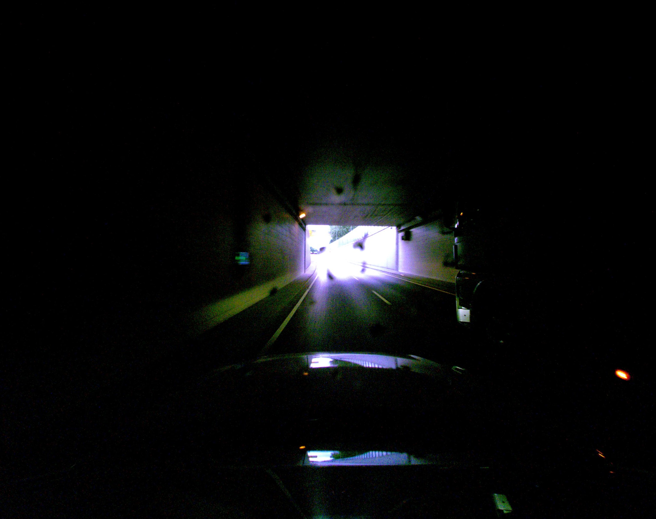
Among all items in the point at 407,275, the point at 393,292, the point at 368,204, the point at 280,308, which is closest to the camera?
the point at 280,308

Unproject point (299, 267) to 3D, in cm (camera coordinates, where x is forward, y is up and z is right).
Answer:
(1857, -70, -248)

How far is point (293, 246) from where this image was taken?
1562 centimetres

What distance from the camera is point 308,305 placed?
26.7 ft

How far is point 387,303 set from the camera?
8121mm

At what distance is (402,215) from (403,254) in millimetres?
4893

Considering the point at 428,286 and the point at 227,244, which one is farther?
the point at 428,286

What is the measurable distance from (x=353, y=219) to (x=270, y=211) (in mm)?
11454

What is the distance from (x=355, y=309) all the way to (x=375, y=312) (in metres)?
0.71

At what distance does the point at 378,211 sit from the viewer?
53.7ft

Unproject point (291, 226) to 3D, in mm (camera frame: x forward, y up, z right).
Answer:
(14502, 1805, -2420)

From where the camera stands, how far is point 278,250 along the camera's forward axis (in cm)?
1088

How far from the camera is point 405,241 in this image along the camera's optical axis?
2132 cm

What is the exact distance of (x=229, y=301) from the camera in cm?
560

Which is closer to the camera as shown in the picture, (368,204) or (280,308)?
(280,308)

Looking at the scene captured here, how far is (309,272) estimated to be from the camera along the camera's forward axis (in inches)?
956

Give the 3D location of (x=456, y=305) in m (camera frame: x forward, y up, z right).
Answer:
(4.82, -0.92, 2.43)

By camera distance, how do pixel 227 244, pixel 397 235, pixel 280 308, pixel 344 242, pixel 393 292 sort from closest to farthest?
pixel 227 244
pixel 280 308
pixel 393 292
pixel 397 235
pixel 344 242

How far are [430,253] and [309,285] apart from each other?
27.0ft

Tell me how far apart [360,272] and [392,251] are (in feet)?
15.2

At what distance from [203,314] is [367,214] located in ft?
48.3

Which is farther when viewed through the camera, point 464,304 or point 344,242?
point 344,242

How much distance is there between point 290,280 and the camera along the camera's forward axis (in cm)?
1417
